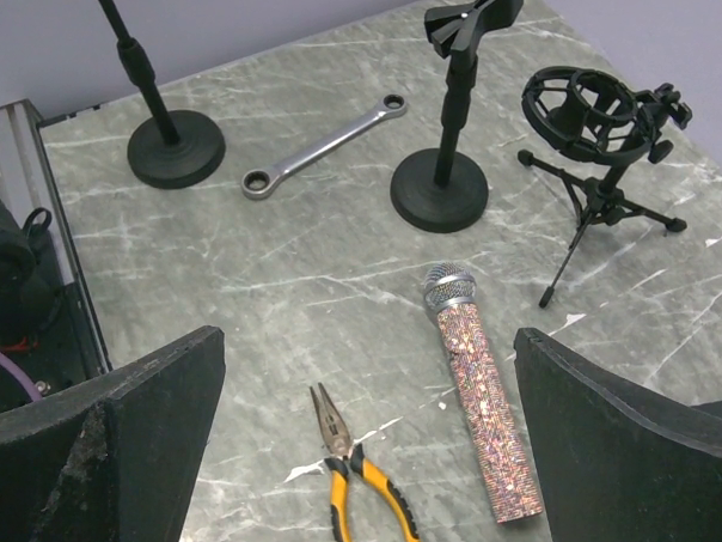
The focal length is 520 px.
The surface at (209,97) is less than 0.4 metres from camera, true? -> nope
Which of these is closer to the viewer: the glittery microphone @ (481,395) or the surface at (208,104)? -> the glittery microphone @ (481,395)
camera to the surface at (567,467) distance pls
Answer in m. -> about 0.103 metres
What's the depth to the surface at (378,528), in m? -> about 0.426 metres
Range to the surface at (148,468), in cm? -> about 10.6 centimetres
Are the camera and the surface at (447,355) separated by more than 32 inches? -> nope
